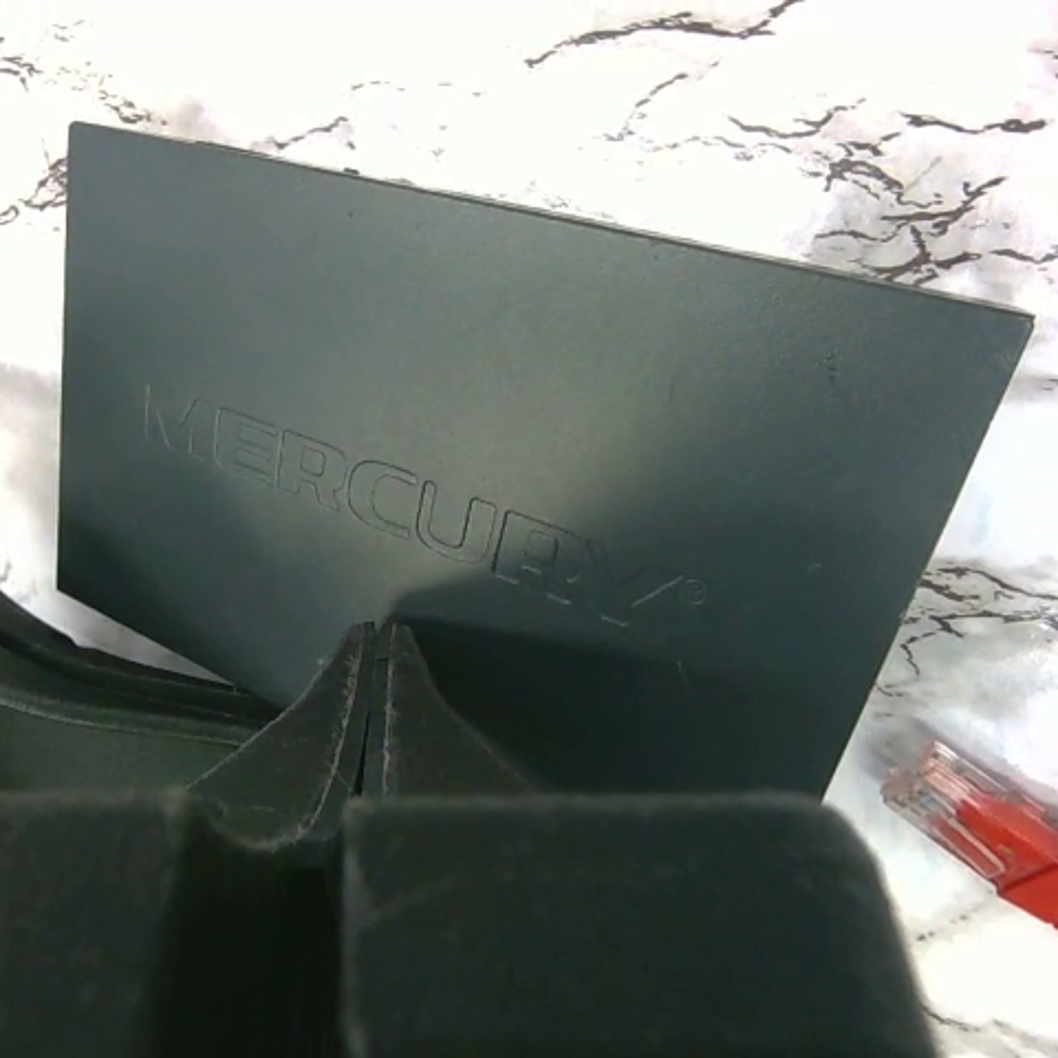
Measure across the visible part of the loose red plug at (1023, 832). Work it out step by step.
Real size ≈ 1.5 cm
Edge pixels: (991, 883), (1043, 801)
Size in the image = √((1043 - 991)² + (883 - 801)²) = 97 px
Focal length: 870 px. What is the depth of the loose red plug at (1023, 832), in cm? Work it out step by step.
Depth = focal length · real size / size in the image = 870 · 1.5 / 97 = 13.5 cm
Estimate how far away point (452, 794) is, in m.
0.079
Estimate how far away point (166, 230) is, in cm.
14.9
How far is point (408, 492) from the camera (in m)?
0.142
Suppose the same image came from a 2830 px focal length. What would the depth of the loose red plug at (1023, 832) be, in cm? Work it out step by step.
Depth = focal length · real size / size in the image = 2830 · 1.5 / 97 = 43.8 cm
